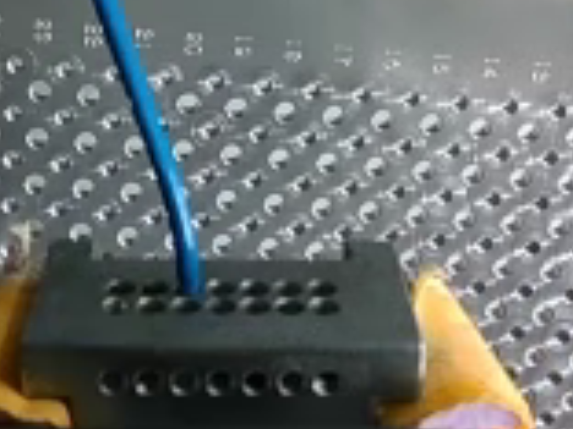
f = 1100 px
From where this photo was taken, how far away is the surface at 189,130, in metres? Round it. 0.45 metres
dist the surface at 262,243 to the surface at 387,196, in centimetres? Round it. 6 centimetres
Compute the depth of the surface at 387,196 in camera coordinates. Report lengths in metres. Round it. 0.46 metres
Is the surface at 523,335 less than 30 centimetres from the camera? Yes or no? no
